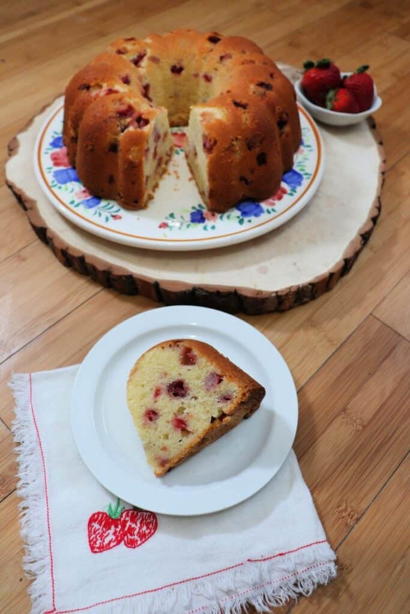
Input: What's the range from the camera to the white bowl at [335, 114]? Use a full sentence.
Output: The range from the camera to the white bowl at [335, 114] is 76.1 cm.
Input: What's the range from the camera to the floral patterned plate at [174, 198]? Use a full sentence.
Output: The range from the camera to the floral patterned plate at [174, 198] is 69.3 cm.
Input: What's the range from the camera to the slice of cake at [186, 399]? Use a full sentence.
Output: The range from the camera to the slice of cake at [186, 399] is 53.2 cm.
